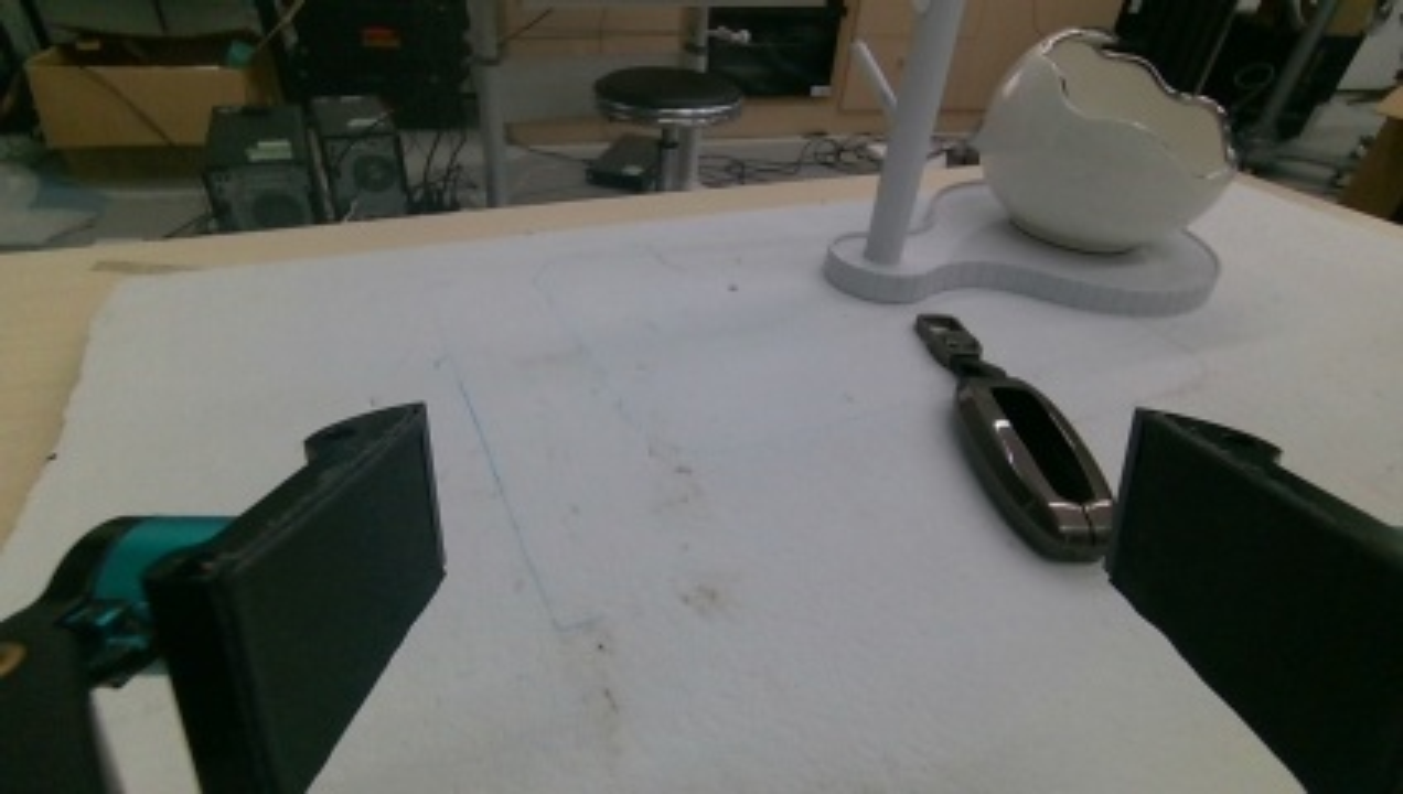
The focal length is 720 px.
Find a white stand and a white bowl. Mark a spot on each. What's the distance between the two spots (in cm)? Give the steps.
White stand: at (967, 246), depth ~ 40.5 cm
White bowl: at (1106, 157), depth ~ 36.1 cm
Difference across the image ~ 6.5 cm
Depth difference = 40.5 - 36.1 = 4.4 cm
Straight-line distance = sqrt(difference across the image**2 + depth difference**2) = sqrt(6.5**2 + 4.4**2) = 7.8 cm
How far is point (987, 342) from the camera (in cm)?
34.5
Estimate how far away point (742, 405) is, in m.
0.287
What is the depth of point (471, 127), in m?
2.303
